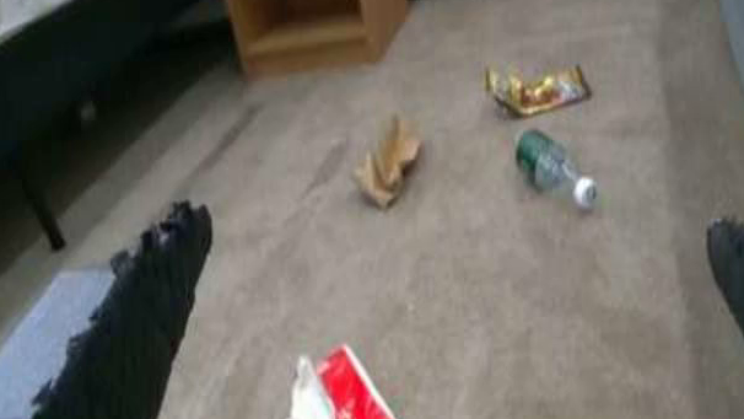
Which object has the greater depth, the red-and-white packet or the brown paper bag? the brown paper bag
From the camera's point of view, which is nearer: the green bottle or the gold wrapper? the green bottle
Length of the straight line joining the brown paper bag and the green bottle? 29.8 cm
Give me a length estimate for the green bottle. 14.8 cm
